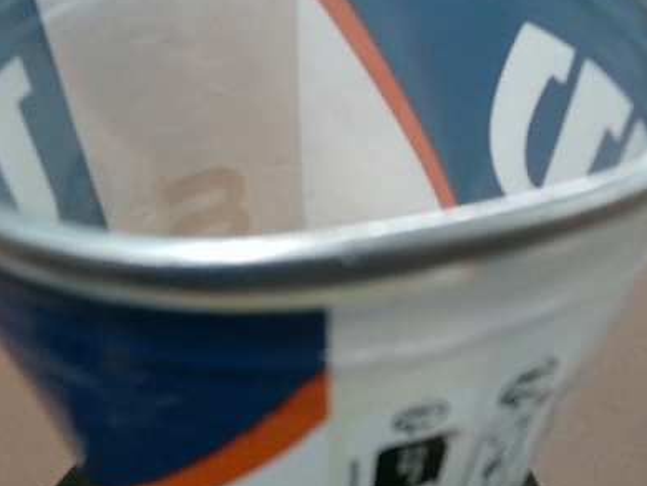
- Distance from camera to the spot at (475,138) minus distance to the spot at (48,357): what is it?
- 2 inches
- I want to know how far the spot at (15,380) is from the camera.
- 10 inches
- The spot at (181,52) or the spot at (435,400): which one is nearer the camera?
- The spot at (435,400)
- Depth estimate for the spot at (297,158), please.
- 6 inches
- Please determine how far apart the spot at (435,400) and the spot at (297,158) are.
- 3 inches
